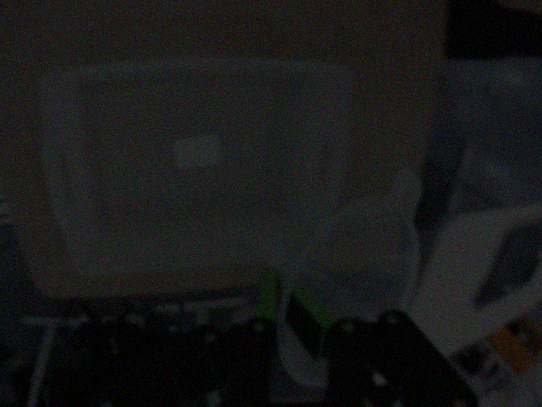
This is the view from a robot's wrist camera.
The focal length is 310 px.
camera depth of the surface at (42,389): 1.386 m
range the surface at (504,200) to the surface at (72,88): 2.539 m
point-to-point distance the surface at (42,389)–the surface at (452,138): 3.021 m
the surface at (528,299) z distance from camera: 0.917 m
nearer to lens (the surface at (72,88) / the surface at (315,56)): The surface at (72,88)
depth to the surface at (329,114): 0.305 m
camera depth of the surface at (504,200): 1.859 m
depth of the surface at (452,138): 1.461 m
